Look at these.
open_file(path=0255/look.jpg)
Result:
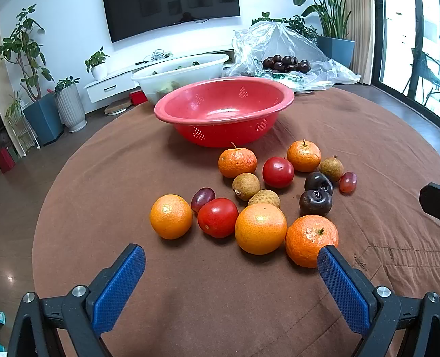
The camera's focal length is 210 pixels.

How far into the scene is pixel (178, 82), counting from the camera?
about 0.381 m
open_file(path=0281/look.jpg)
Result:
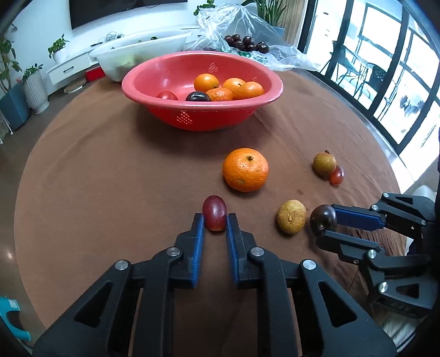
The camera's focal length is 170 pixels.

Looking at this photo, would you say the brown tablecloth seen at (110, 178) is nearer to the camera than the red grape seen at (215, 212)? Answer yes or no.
no
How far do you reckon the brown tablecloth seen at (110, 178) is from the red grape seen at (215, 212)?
about 0.111 m
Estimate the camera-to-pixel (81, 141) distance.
about 0.175 m
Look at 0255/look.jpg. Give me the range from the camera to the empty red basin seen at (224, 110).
about 0.361 m
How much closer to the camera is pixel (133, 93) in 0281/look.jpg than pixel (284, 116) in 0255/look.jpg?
0.196 m
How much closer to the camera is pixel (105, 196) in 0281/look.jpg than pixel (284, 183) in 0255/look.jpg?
0.059 m
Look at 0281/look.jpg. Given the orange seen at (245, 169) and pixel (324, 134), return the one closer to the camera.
the orange seen at (245, 169)
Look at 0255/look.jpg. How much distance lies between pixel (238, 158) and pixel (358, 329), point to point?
about 0.175 m
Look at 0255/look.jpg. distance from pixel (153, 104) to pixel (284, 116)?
about 0.296 m
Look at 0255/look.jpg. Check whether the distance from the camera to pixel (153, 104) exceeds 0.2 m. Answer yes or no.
yes
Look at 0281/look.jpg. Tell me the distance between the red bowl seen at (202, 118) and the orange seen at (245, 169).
about 0.064 m
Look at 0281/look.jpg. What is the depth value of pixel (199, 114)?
about 0.146 m
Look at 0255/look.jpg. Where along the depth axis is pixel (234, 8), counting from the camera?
about 1.623 m
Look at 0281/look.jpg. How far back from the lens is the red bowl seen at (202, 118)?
about 0.153 m
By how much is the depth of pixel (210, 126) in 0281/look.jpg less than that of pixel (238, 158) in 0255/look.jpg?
0.034 m
